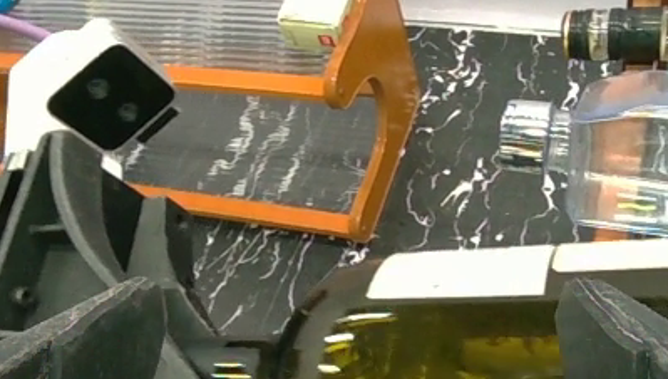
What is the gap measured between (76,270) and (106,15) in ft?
1.736

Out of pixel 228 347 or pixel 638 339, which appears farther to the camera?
pixel 228 347

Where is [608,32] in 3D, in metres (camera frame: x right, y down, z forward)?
(0.151, -0.086, 0.389)

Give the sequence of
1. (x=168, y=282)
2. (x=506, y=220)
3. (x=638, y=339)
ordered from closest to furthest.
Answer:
(x=638, y=339), (x=168, y=282), (x=506, y=220)

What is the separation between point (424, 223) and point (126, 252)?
0.399m

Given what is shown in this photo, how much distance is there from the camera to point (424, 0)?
825mm

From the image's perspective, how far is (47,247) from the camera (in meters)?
0.256

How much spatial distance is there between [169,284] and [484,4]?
60.7 centimetres

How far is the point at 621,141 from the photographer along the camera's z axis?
0.298 m

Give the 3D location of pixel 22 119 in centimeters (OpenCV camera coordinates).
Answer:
(-11.9, -2.7, 29.2)

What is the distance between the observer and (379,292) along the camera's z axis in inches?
7.41

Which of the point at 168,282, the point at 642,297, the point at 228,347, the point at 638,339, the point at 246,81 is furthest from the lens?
the point at 246,81

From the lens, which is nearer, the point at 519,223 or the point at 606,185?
the point at 606,185

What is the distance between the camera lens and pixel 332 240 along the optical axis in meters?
0.677

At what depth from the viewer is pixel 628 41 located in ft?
1.264

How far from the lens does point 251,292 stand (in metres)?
0.668

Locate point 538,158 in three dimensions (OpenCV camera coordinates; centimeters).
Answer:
(9.4, -1.4, 32.8)

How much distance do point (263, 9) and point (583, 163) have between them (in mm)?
425

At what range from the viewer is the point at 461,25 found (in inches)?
31.61

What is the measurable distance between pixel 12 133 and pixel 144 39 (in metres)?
0.419

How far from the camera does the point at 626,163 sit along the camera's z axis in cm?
30.2

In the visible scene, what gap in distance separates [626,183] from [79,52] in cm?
23.2

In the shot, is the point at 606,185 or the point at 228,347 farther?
the point at 606,185
